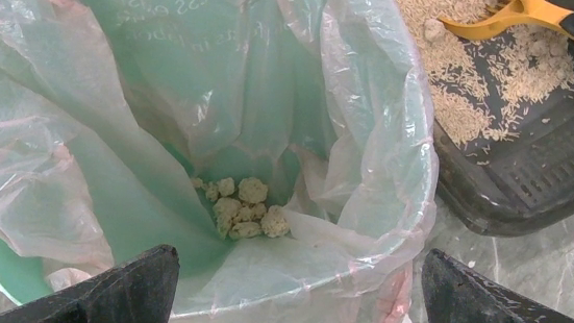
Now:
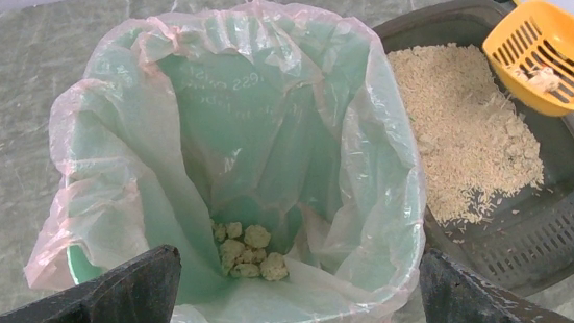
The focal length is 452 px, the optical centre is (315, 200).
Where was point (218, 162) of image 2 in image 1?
[188, 111]
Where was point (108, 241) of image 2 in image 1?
[38, 223]
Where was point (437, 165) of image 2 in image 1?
[449, 75]
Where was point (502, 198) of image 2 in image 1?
[529, 107]
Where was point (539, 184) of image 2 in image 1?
[571, 85]
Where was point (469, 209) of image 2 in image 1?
[491, 125]
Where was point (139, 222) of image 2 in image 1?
[82, 194]
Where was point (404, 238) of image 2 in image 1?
[411, 164]
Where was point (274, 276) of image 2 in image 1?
[277, 232]
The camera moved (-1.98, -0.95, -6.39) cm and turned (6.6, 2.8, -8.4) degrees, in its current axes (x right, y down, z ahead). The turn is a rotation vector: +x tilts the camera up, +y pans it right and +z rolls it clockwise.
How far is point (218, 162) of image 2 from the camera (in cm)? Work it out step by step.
Same point in image 1: (188, 111)
Lens distortion: small
Without the rotation = (188, 111) rotated by (-6.6, -2.8, 8.4) degrees = (177, 144)
Parallax in x = 177 − 218 = -41 px
Pixels from centre = 177 − 315 = -138 px
Depth = (focal length × move right − pixels from centre × move ahead) / parallax = (452 × (-1.98) − (-138) × (-6.39)) / (-41) = (-894.96 − 881.82) / (-41) = -1776.78 / (-41) = 43.3 cm
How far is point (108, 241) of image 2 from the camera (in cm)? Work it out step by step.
Same point in image 1: (38, 223)
Lens distortion: small
Without the rotation = (38, 223) rotated by (-6.6, -2.8, 8.4) degrees = (0, 233)
Parallax in x = 0 − 108 = -108 px
Pixels from centre = 0 − 315 = -315 px
Depth = (focal length × move right − pixels from centre × move ahead) / parallax = (452 × (-1.98) − (-315) × (-6.39)) / (-108) = (-894.96 − 2012.85) / (-108) = -2907.81 / (-108) = 26.9 cm
